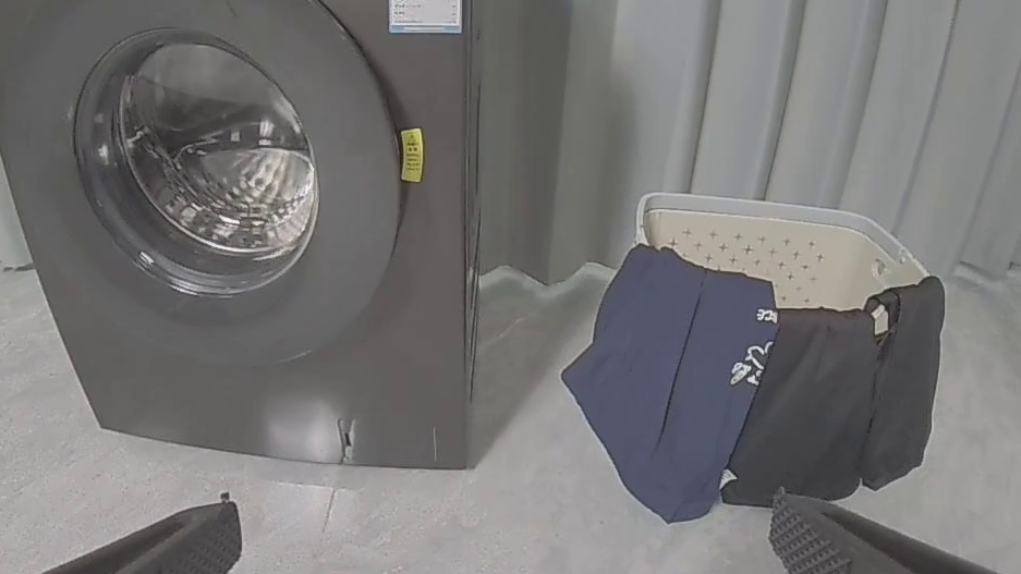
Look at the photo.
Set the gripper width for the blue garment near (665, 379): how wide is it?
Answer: 20.7 centimeters
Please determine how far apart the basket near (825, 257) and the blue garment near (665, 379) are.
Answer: 40.5 centimeters
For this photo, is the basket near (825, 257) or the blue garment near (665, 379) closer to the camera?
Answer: The blue garment
